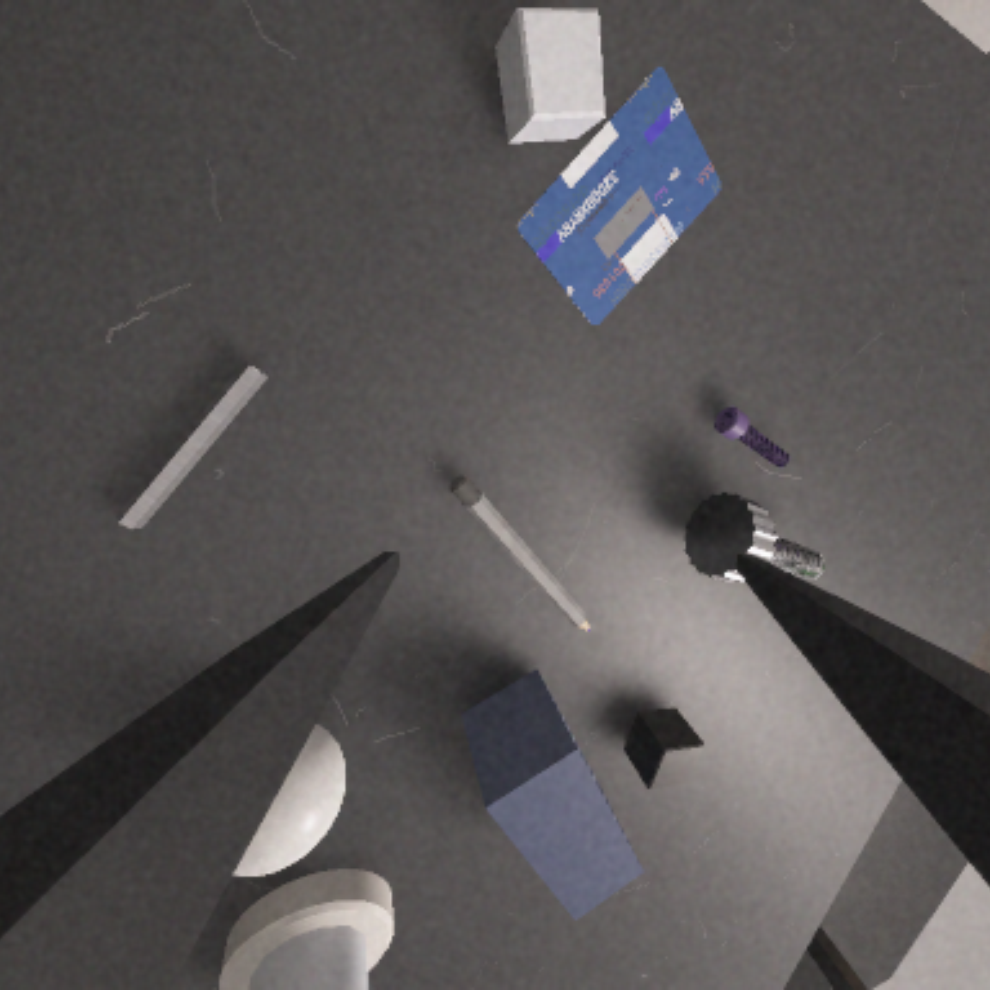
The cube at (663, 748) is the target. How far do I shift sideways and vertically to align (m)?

0.071 meters to the right, 0.184 meters down.

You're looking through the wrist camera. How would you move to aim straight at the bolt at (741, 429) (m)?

0.100 meters to the right, 0.018 meters up.

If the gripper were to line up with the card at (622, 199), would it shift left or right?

Right.

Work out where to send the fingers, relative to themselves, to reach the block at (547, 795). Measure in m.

0.004 meters to the left, 0.155 meters down, 0.069 meters forward.

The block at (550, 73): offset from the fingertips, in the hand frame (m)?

0.003 meters to the left, 0.140 meters up, 0.064 meters forward.

